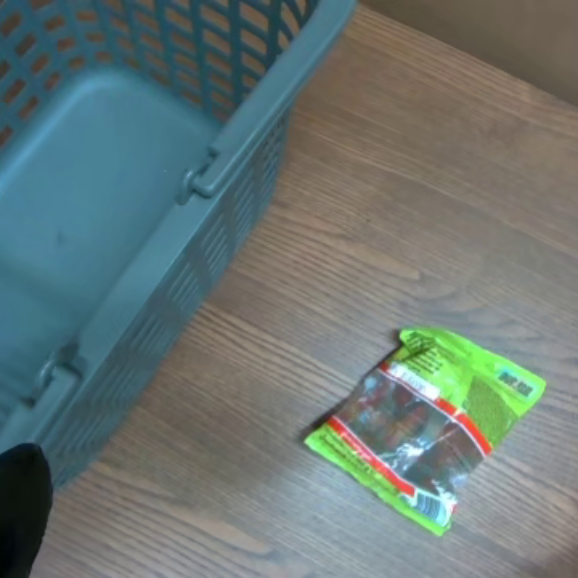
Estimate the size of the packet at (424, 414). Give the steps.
Real size ≈ 15.8 cm
Edges: (372, 490), (474, 344)
Apparent size = √((474 - 372)² + (490 - 344)²) = 178 px
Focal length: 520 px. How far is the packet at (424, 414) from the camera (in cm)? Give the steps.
Distance = focal length · real size / apparent size = 520 · 15.8 / 178 = 46.2 cm
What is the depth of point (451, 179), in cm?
53.8
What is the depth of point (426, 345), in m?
0.46
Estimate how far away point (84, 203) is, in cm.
49.7
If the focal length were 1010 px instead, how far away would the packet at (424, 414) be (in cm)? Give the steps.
Distance = focal length · real size / apparent size = 1010 · 15.8 / 178 = 89.7 cm
